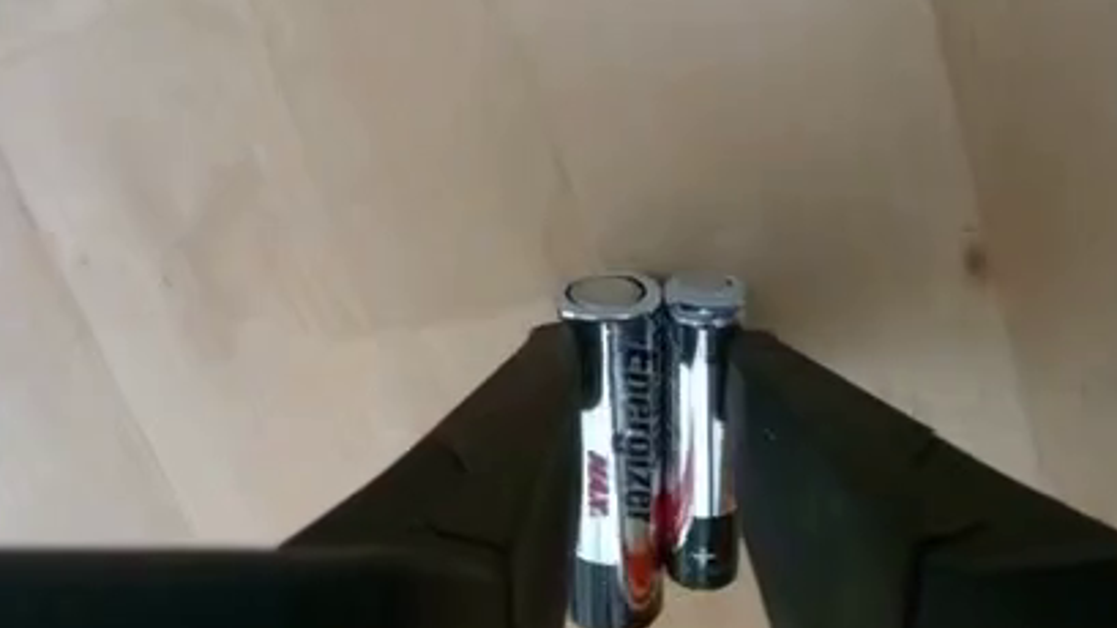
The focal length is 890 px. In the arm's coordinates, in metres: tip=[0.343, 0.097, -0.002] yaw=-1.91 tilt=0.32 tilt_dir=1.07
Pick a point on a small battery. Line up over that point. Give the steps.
Small battery: at (703, 296)
Going straight down, the gripper lands at: (673, 363)
Gap right in the picture ≈ 0.003 m
Gap up in the picture ≈ 0.009 m
Picture right, in the arm's axes = (cos(yaw), sin(yaw)) = (cos(-1.91), sin(-1.91)) = (-0.333, -0.943)
Picture up, in the arm's axes = (-sin(yaw), cos(yaw)) = (0.943, -0.333)
Move = gap right * picture right + gap up * picture up = 0.003 * (-0.333, -0.943) + 0.009 * (0.943, -0.333) = (0.007, -0.006) m
Goal = tip + move = (0.343, 0.097) + (0.007, -0.006) = (0.350, 0.091) m
Distance to move = sqrt(0.007^2 + (-0.006)^2) = 0.009 m
Lined up already (within 0.02 m)? 0.009 < 0.02, so yes
